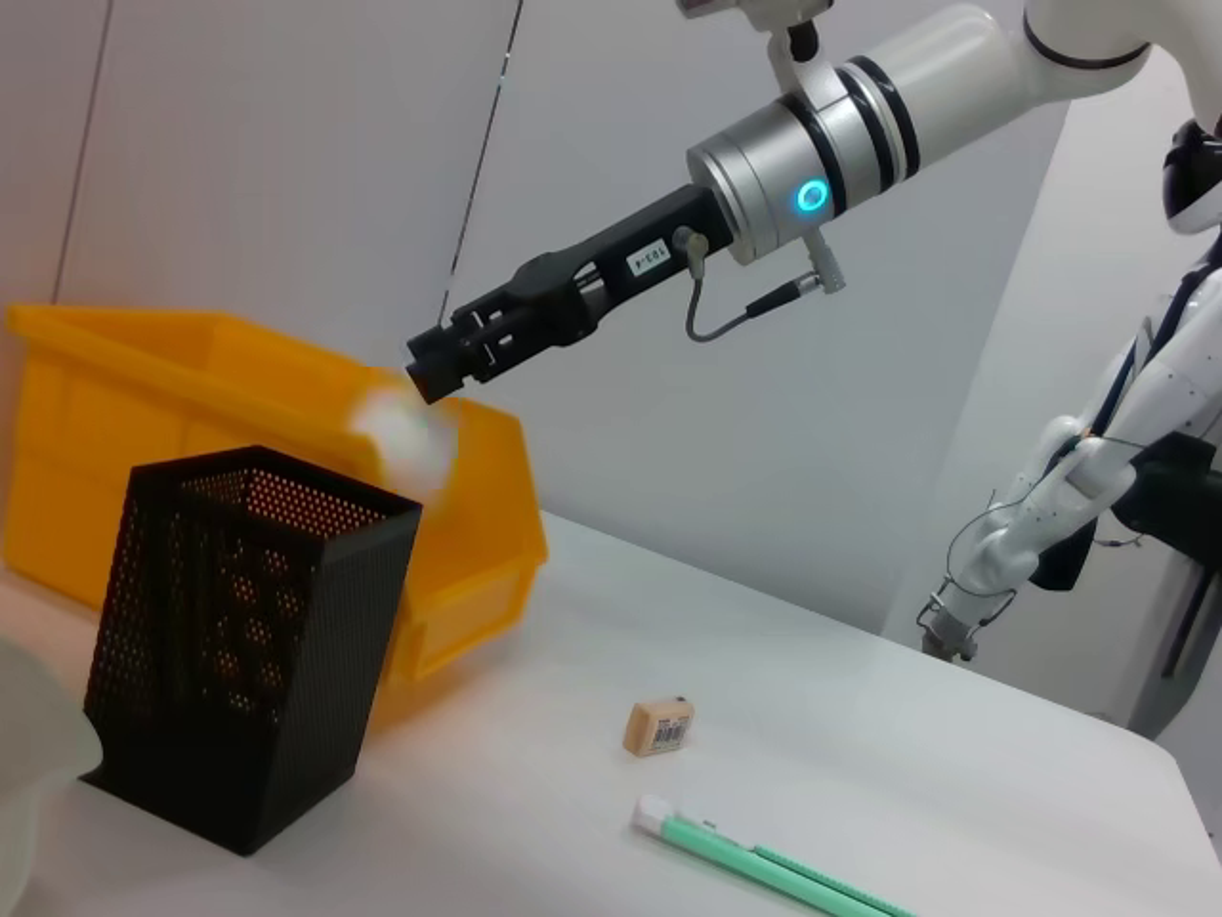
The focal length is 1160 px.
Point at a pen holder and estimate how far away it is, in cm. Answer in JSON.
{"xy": [231, 652], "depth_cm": 37.0}
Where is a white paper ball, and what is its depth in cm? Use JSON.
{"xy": [405, 430], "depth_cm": 55.0}
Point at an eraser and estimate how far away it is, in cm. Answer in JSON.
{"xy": [663, 723], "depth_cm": 52.7}
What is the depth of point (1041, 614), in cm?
243.4
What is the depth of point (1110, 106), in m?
2.342
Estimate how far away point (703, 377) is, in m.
0.868
